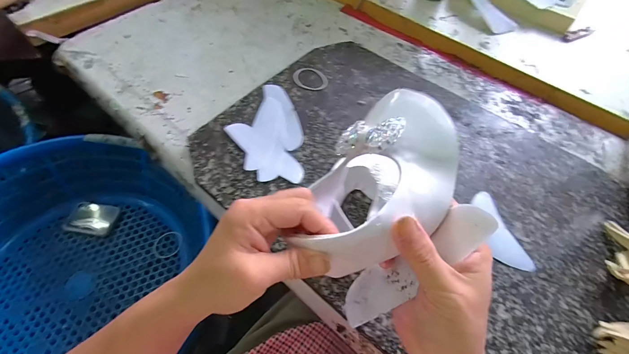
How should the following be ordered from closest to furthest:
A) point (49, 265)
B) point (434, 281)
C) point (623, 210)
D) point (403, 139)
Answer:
point (434, 281) → point (403, 139) → point (623, 210) → point (49, 265)

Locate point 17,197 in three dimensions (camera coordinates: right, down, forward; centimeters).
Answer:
(-59.0, 4.1, 58.2)

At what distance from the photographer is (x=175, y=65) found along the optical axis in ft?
1.691

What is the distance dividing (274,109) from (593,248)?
1.463 ft

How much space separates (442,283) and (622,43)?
732mm

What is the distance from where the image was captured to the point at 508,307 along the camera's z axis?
312 millimetres

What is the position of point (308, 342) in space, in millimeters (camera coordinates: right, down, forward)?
(-8, 208, 369)

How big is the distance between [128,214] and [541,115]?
0.812 m

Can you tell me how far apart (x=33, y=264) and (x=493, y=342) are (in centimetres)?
77.6

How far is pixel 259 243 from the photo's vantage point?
7.29 inches

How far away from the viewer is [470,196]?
1.248 feet

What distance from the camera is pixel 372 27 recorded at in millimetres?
606

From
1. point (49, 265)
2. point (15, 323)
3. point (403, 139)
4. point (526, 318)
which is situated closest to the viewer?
point (403, 139)

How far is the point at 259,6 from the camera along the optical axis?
63.0 centimetres

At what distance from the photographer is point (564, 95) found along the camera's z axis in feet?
1.679

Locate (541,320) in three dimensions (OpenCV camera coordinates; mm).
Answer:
(238, 150, 306)

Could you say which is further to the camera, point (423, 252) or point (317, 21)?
point (317, 21)

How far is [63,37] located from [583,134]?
3.036 ft

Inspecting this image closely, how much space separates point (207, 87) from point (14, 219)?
486mm

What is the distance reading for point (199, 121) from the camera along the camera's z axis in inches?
18.08

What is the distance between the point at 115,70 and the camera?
506 millimetres

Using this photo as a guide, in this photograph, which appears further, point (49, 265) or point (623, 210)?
point (49, 265)

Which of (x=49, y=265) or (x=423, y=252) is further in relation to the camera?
(x=49, y=265)
